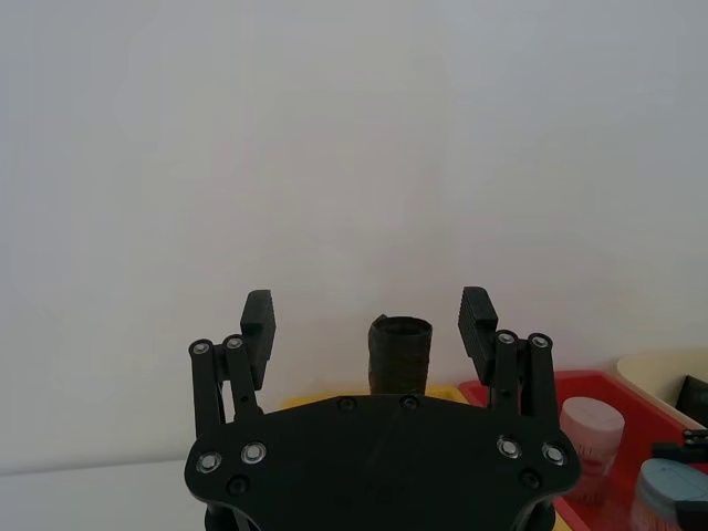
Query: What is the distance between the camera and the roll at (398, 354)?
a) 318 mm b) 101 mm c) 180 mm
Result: a
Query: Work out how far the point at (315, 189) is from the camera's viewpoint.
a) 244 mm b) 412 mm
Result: b
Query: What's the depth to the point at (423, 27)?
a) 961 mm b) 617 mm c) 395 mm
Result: c
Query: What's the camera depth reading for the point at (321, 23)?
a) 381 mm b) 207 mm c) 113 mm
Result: a
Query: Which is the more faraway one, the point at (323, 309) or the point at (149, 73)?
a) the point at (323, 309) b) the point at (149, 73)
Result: a
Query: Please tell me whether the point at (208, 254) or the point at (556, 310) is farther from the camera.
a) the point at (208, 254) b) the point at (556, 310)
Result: b
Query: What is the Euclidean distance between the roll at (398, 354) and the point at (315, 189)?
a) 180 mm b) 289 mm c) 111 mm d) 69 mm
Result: a
